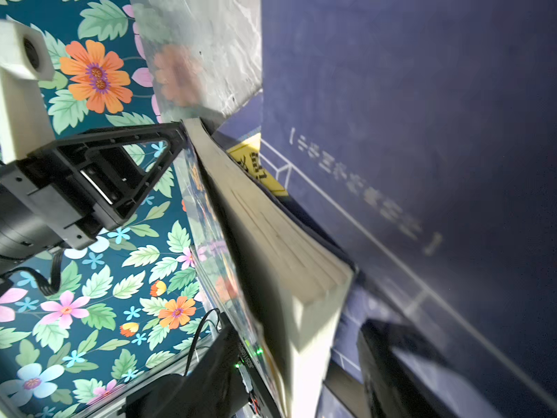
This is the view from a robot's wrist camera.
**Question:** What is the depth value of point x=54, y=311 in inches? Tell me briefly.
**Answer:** Measured from the camera, point x=54, y=311 is 19.7 in away.

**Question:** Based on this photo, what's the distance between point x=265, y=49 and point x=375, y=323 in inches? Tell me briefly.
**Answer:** The estimated distance from point x=375, y=323 to point x=265, y=49 is 3.7 in.

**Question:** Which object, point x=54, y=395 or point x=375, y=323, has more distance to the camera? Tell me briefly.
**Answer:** When point x=54, y=395 and point x=375, y=323 are compared by camera distance, the farther is point x=54, y=395.

